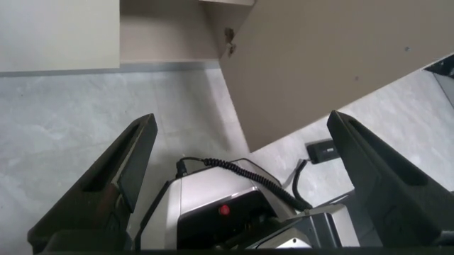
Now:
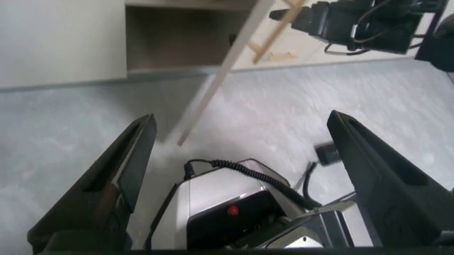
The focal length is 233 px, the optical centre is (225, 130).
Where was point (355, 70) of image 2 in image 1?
hidden
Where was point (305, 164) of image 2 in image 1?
[295, 161]
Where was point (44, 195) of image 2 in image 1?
[30, 184]
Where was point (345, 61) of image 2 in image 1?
hidden
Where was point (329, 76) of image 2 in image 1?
hidden
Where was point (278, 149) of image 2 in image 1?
[269, 146]
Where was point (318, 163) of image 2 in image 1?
[308, 161]
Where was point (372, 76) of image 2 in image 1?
hidden
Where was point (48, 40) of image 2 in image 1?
[38, 23]
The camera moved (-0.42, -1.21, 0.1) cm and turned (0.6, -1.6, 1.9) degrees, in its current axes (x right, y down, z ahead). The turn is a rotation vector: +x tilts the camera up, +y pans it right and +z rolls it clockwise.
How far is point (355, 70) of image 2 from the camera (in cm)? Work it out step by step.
Match in image 1: hidden, so can't triangulate
Estimated depth ≈ 147.4 cm
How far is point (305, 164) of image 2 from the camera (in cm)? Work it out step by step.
Match in image 1: (295, 161)
Lens distortion: small
Corrected for the turn = (295, 161) rotated by (-0.6, 1.6, -1.9) degrees = (303, 161)
Disparity in y = 161 - 164 = -3 px, too small to triangulate
Estimated depth ≈ 105.9 cm
